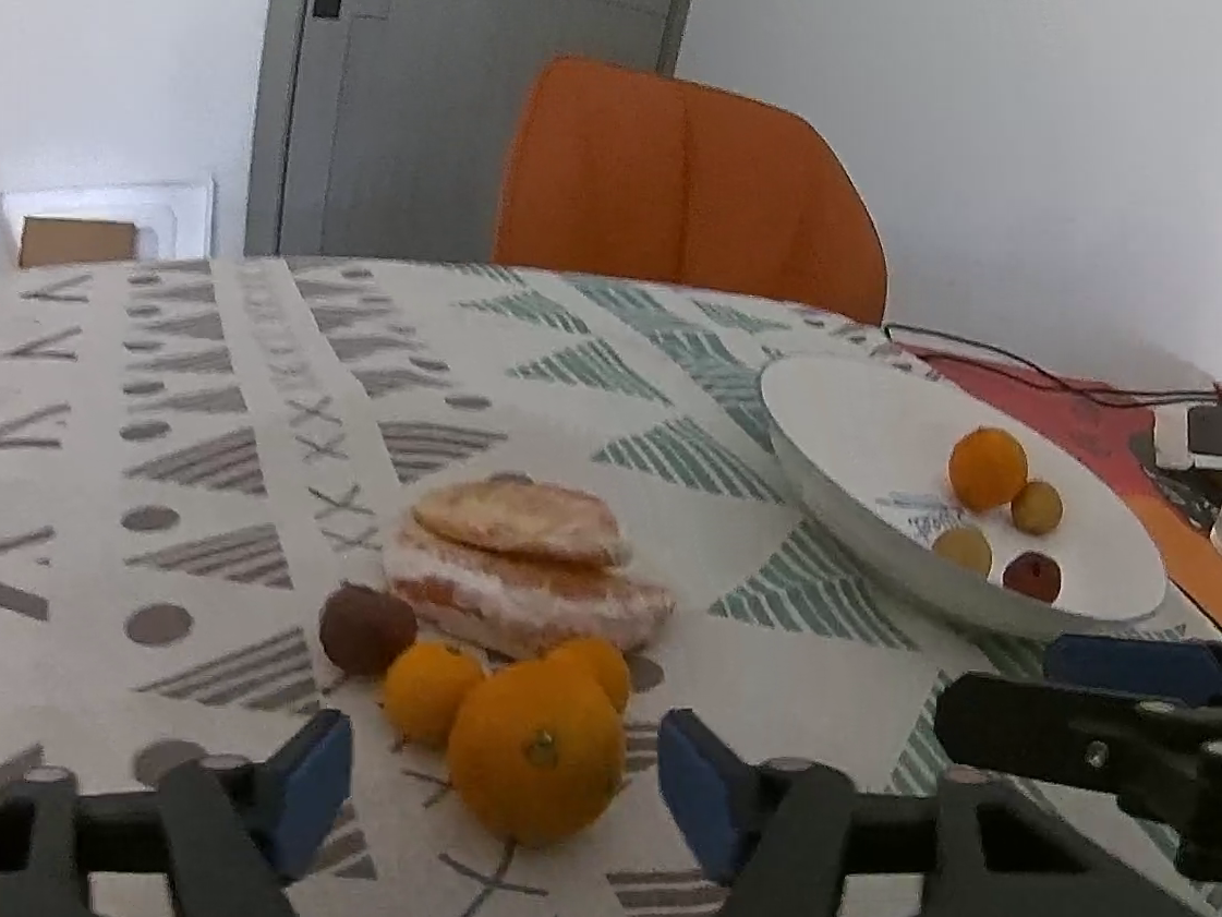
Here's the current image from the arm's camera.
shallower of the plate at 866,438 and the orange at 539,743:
orange
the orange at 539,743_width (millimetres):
37
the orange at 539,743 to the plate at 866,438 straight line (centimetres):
27
